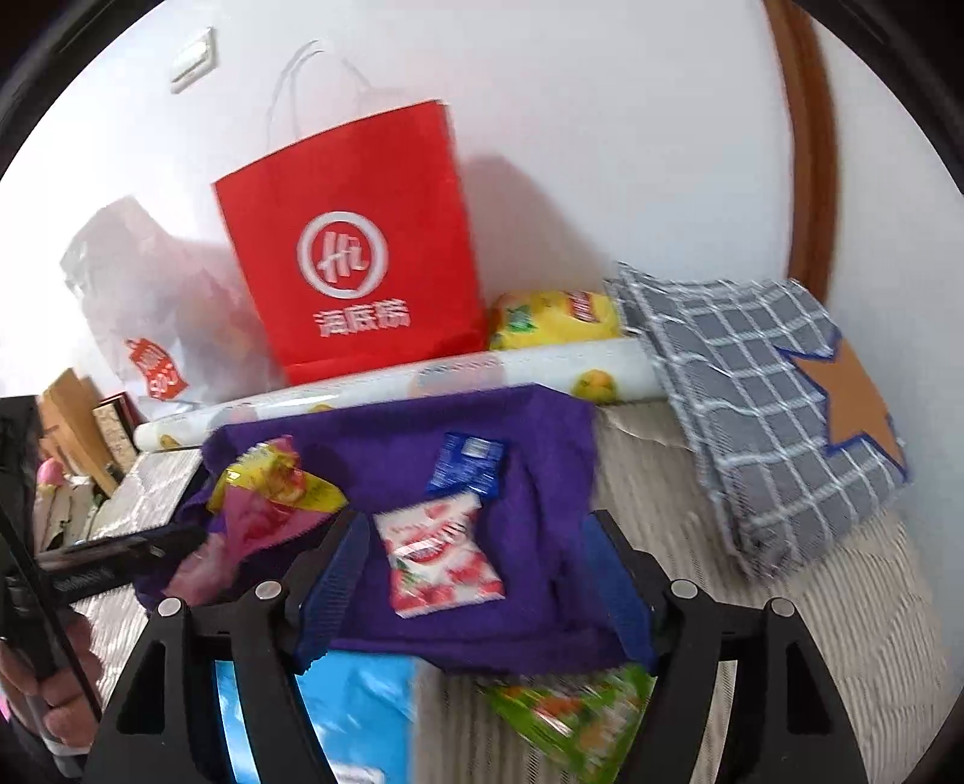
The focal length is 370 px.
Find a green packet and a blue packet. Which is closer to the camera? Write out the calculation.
Green packet: at (573, 718), depth ≈ 10.9 cm
Blue packet: at (467, 465), depth ≈ 26.7 cm
Depths: 10.9 < 26.7
Answer: green packet
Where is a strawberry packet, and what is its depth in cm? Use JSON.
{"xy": [437, 555], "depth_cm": 21.1}
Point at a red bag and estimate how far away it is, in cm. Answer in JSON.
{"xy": [350, 254], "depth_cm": 29.0}
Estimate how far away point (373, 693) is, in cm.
12.0
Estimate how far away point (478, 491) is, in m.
0.254
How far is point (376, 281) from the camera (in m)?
0.307
